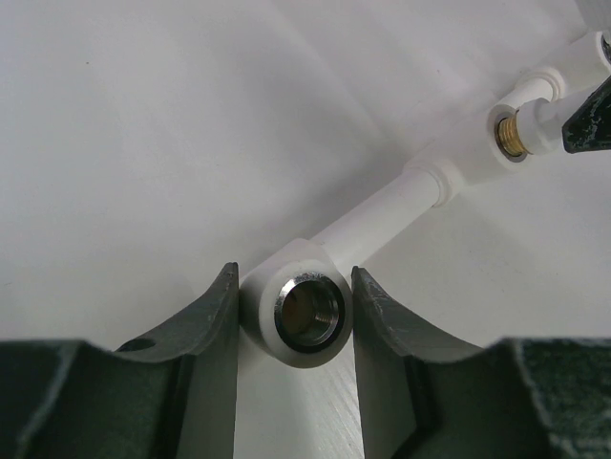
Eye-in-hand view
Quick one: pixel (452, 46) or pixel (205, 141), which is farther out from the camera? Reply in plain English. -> Pixel (452, 46) is further.
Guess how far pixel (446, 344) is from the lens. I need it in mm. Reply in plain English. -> It's roughly 80 millimeters from the lens.
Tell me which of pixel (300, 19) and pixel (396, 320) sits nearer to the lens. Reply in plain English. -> Pixel (396, 320) is closer.
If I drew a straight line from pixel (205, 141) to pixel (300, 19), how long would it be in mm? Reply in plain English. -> About 151 millimeters, straight-line.
